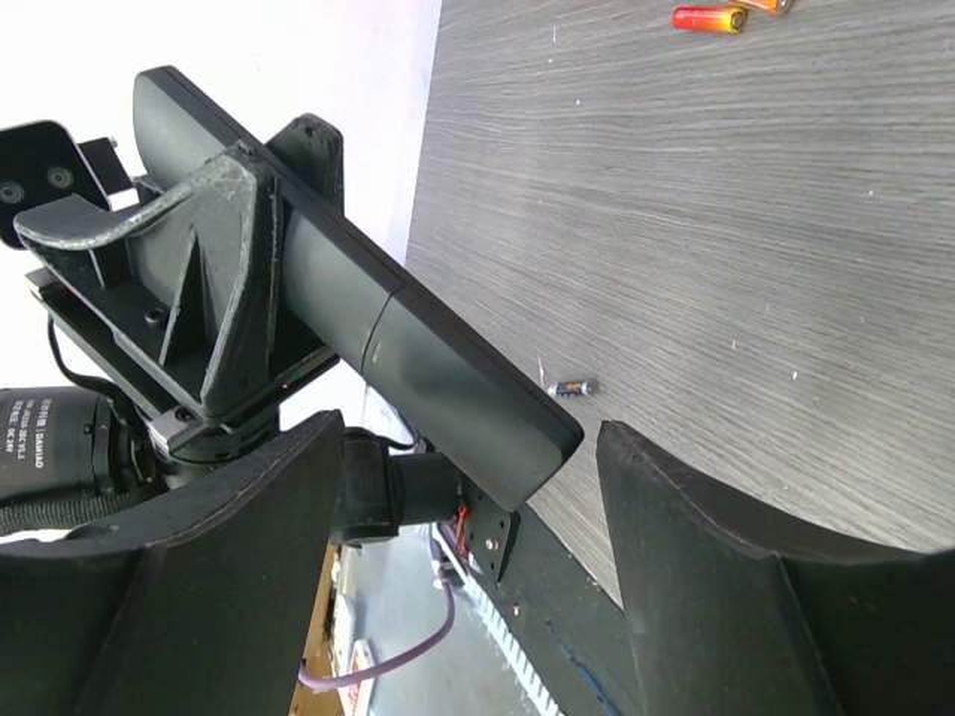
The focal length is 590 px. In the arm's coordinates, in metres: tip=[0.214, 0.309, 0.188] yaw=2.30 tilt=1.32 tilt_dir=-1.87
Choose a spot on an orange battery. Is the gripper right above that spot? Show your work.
Orange battery: pixel (708, 21)
Where the gripper would land: (468, 428)
Error right in the image ≈ -0.052 m, ignoring height (the point only appears right of the landing spot because of the viewpoint)
Error up in the image ≈ 0.197 m
Image right, in the arm's axes = (cos(yaw), sin(yaw)) = (cos(2.30), sin(2.30)) = (-0.666, 0.746)
Image up, in the arm's axes = (-sin(yaw), cos(yaw)) = (-0.746, -0.666)
Move = error right × image right + error up × image up = -0.052 × (-0.666, 0.746) + 0.197 × (-0.746, -0.666) = (-0.112, -0.170) m
New position = tip + move = (0.214, 0.309) + (-0.112, -0.170) = (0.102, 0.139) m
Distance to move = √((-0.112)² + (-0.170)²) = 0.204 m
Lined up (within 0.02 m)? 0.204 ≥ 0.02, so no
